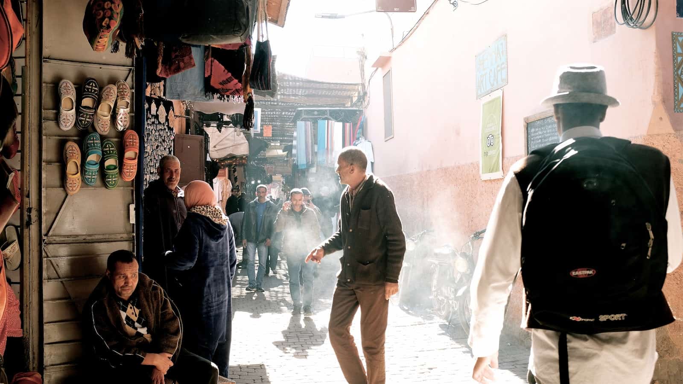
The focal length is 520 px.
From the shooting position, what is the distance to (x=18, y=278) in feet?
13.1

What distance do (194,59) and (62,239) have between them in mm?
2509

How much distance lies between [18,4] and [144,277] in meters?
2.03

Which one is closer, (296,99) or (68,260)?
(68,260)

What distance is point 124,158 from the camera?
4.39m

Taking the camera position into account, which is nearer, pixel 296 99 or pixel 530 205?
pixel 530 205

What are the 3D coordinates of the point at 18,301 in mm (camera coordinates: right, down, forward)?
(-2198, 748, 3527)

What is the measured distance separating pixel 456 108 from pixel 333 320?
20.2 ft

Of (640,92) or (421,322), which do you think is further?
(421,322)

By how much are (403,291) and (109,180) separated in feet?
19.1

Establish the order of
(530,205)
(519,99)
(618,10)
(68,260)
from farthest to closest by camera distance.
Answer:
(519,99)
(618,10)
(68,260)
(530,205)

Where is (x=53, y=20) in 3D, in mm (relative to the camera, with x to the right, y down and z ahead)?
(-2309, -1376, 4148)

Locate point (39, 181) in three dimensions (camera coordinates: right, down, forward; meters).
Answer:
(-2.38, -0.08, 4.08)

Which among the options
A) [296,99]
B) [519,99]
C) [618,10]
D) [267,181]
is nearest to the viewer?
[618,10]

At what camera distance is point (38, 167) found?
407 cm

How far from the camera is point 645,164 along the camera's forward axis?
2.04m

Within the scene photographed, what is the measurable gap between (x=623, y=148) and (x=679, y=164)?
10.1ft

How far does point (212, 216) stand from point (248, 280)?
659 cm

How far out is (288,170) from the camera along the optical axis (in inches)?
1004

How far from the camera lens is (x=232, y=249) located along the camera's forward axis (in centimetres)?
505

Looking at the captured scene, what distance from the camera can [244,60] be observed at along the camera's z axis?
483 centimetres

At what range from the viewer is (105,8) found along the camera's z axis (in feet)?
11.0

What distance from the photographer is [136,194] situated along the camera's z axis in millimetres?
4543
